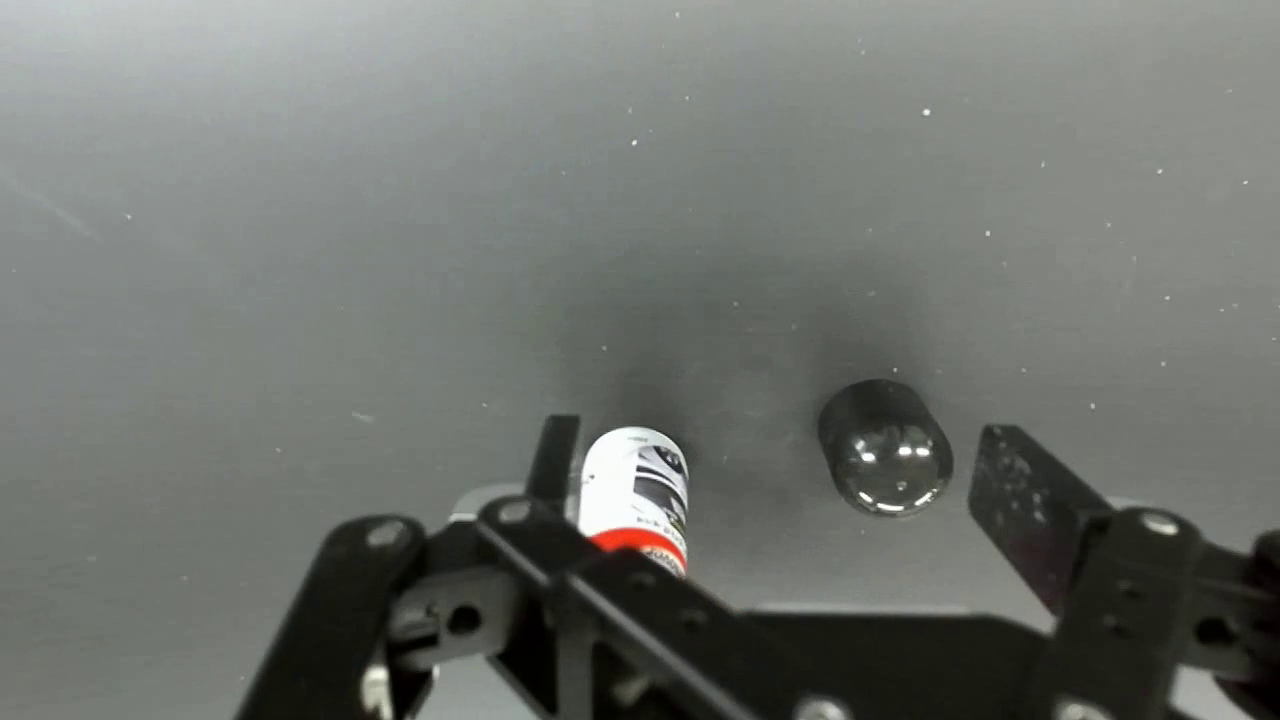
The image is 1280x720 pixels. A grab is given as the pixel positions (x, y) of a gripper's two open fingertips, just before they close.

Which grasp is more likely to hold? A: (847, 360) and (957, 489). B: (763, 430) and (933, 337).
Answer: A

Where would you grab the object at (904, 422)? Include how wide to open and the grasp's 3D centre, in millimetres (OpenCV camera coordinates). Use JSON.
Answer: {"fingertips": [[806, 472], [956, 408]], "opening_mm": 73, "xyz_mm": [109, 36, 340]}

